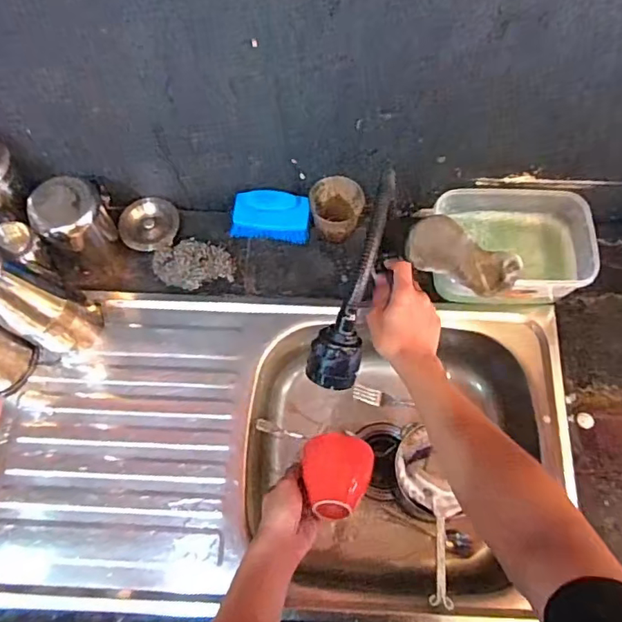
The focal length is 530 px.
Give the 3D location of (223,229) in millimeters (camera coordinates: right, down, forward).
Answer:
(-133, -122, 813)

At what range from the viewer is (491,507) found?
16.96 inches

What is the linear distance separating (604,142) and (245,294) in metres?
0.50

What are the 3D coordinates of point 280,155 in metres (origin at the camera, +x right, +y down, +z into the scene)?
(-0.039, -0.202, 0.700)

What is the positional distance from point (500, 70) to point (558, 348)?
0.35 metres

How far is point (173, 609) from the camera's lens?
0.58 metres

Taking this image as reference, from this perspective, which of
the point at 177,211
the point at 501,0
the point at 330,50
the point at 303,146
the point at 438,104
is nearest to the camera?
the point at 501,0

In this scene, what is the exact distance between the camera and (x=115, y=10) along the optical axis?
55.0 centimetres

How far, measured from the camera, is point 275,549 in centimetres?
53.4

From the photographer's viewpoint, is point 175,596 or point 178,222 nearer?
point 175,596

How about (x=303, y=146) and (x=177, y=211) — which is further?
(x=177, y=211)

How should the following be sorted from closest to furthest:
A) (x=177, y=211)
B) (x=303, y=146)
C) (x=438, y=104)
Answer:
1. (x=438, y=104)
2. (x=303, y=146)
3. (x=177, y=211)

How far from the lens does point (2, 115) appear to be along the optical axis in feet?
2.20

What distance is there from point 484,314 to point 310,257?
255 millimetres

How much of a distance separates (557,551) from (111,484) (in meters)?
0.51

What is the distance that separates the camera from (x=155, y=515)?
0.62 m

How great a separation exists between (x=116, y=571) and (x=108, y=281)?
0.39 m

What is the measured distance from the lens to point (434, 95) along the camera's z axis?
593 millimetres

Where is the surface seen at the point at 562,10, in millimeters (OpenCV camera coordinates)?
(230, -273, 497)

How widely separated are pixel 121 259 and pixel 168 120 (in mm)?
219

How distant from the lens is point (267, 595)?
50.6cm

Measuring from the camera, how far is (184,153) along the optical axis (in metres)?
0.71

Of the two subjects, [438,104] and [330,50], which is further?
[438,104]
